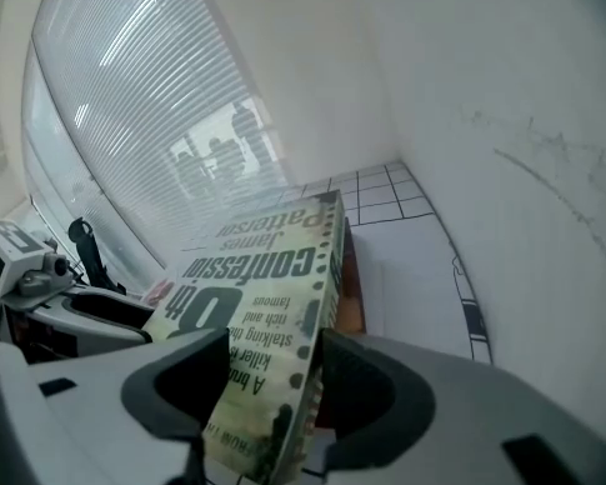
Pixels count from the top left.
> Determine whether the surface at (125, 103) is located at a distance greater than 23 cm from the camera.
yep
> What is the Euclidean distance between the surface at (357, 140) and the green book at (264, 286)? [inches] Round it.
My estimate is 17 in.
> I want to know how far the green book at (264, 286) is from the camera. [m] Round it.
Maybe 0.12 m.
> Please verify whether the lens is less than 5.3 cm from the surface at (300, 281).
nope
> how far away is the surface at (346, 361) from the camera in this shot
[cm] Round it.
Somewhere near 7 cm.
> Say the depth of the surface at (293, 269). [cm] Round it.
Estimated at 12 cm.
